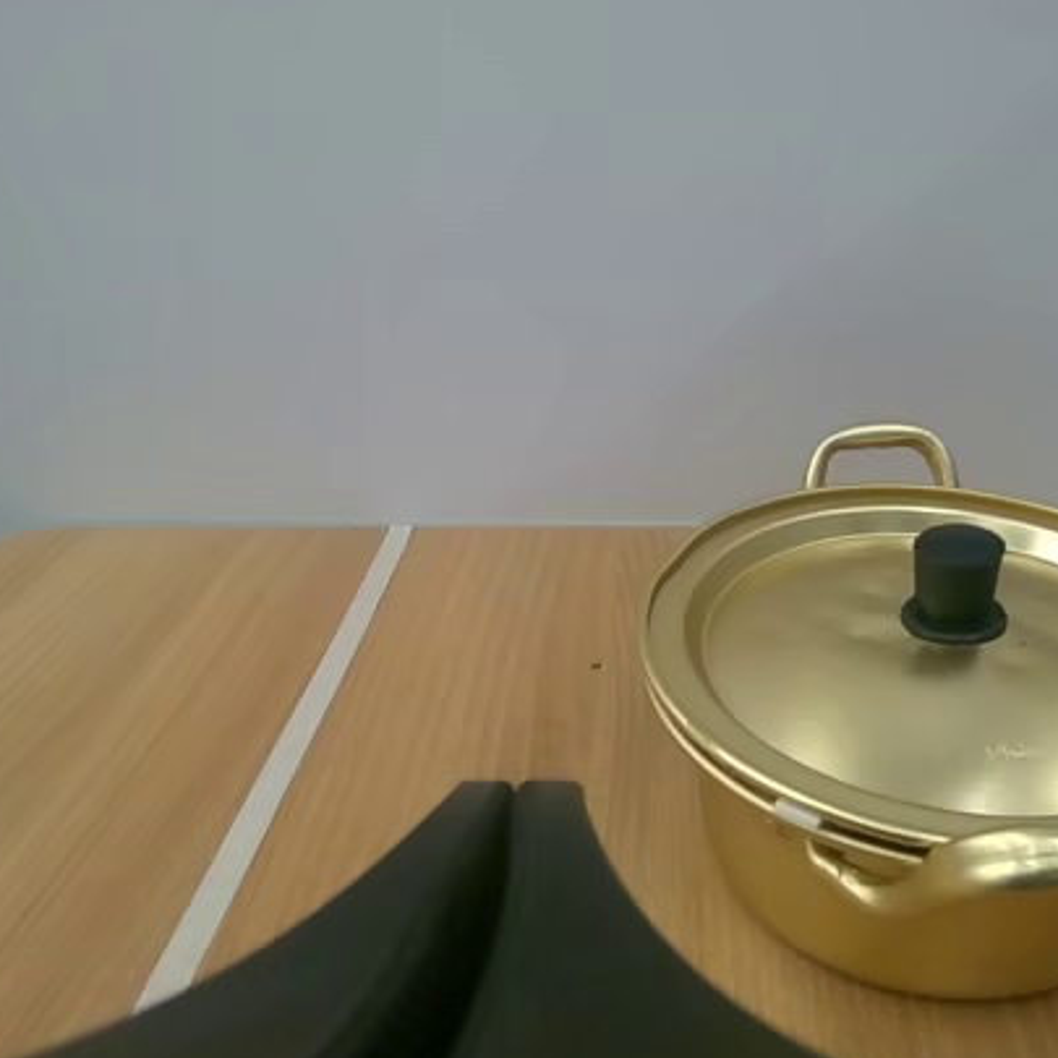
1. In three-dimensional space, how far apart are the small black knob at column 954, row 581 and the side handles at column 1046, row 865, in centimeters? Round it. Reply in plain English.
The small black knob at column 954, row 581 and the side handles at column 1046, row 865 are 8 cm apart.
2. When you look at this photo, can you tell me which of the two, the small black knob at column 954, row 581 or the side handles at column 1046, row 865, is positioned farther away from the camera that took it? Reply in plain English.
Out of the small black knob at column 954, row 581 and the side handles at column 1046, row 865, the one further from the camera is the small black knob.
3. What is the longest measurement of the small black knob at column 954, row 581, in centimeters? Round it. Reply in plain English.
End to end, the small black knob at column 954, row 581 spans about 3 cm.
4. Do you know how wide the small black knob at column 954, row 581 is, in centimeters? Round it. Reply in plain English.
In reality, the small black knob at column 954, row 581 is 2 cm wide.
